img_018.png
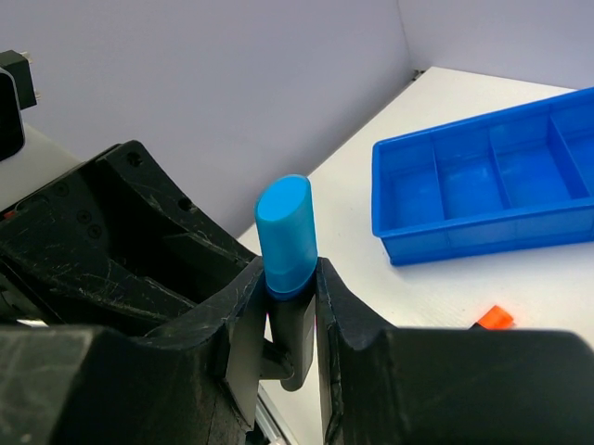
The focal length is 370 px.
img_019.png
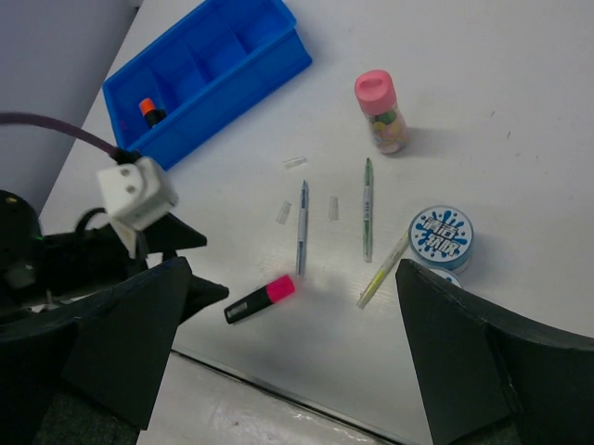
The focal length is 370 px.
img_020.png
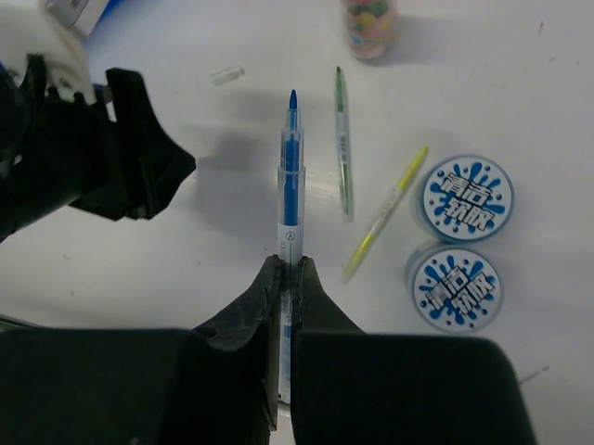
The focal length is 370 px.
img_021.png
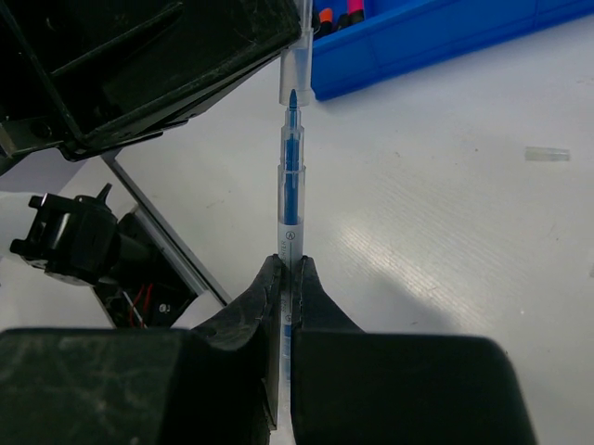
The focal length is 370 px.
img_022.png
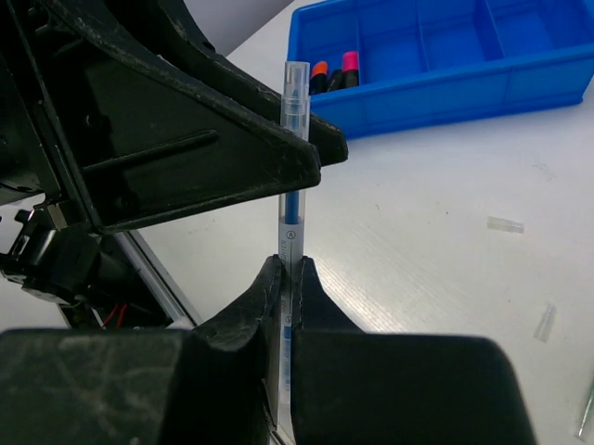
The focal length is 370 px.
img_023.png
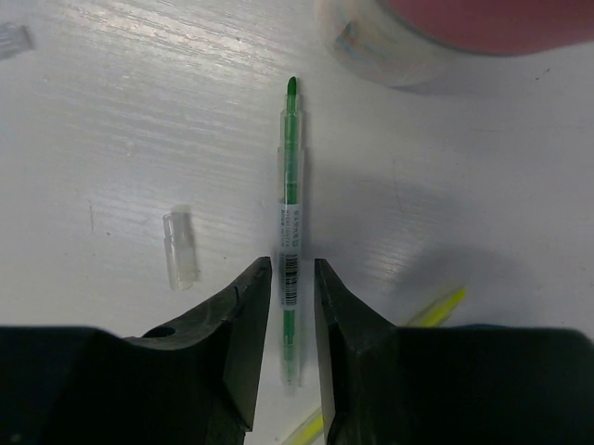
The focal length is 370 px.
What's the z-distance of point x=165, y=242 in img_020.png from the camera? 14.9 in
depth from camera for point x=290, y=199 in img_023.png 5.7 in
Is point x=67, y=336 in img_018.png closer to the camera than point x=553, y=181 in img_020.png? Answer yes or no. Yes
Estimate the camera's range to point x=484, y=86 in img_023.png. 5.0 in
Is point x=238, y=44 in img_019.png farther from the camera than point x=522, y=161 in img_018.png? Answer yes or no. Yes
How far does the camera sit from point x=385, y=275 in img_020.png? 13.1 in
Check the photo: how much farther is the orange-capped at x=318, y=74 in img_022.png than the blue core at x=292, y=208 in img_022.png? 15.8 in
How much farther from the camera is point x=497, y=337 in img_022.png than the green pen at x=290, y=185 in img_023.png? 7.4 in
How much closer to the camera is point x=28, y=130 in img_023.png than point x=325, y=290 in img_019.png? 12.8 in
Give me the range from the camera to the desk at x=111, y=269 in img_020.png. 15.4 in
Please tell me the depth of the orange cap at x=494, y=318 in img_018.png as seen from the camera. 16.7 in
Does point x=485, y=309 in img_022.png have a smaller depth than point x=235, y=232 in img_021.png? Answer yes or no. Yes
